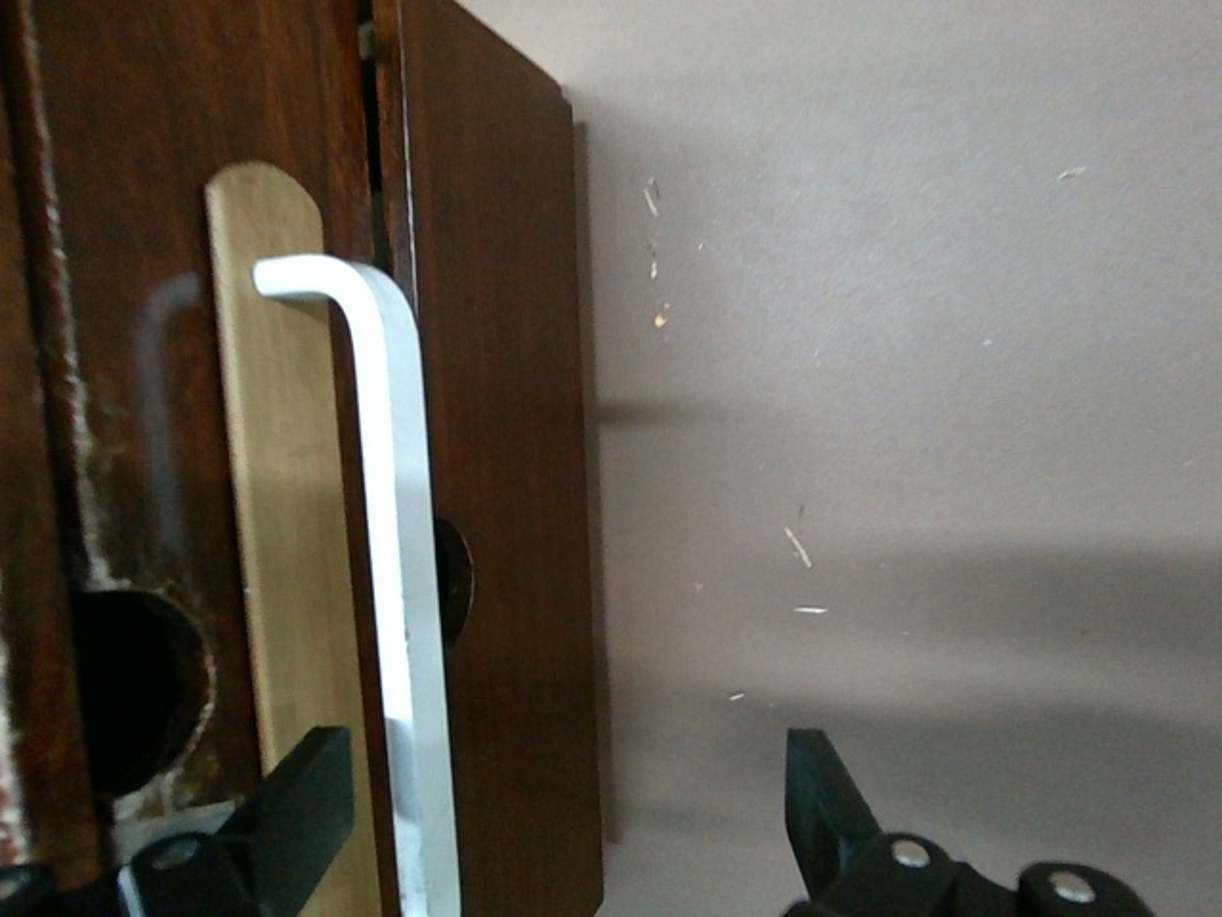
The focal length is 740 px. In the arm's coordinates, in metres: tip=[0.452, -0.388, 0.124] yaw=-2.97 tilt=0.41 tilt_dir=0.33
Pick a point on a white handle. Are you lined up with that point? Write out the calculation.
White handle: at (400, 575)
Spot straight below the gripper: (725, 578)
Error right in the picture ~ -0.025 m
Error up in the picture ~ 0.044 m
Picture right, in the arm's axes = (cos(yaw), sin(yaw)) = (cos(-2.97), sin(-2.97)) = (-0.985, -0.171)
Picture up, in the arm's axes = (-sin(yaw), cos(yaw)) = (0.171, -0.985)
Move = error right * picture right + error up * picture up = -0.025 * (-0.985, -0.171) + 0.044 * (0.171, -0.985) = (0.032, -0.039) m
Target = tip + move = (0.452, -0.388) + (0.032, -0.039) = (0.484, -0.427) m
Distance to move = sqrt(0.032**2 + (-0.039)**2) = 0.050 m
Lined up (within 0.02 m)? 0.050 >= 0.02, so no
